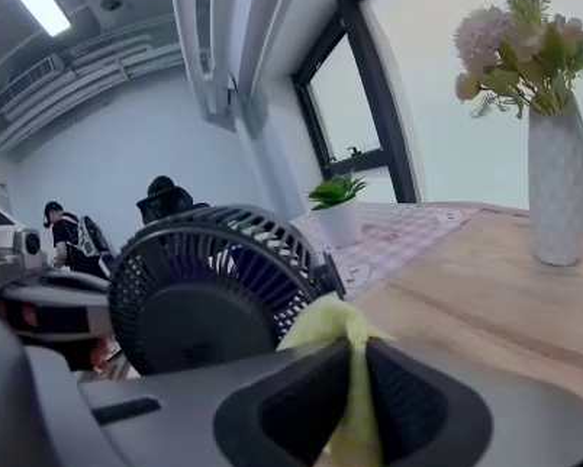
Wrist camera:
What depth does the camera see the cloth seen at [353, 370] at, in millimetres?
97 millimetres
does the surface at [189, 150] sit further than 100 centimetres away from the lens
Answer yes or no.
yes
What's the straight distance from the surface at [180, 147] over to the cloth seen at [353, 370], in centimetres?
299 centimetres
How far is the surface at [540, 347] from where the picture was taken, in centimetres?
9 centimetres
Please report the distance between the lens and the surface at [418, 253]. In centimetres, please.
31 centimetres
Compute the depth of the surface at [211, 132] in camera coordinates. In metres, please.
2.57 metres
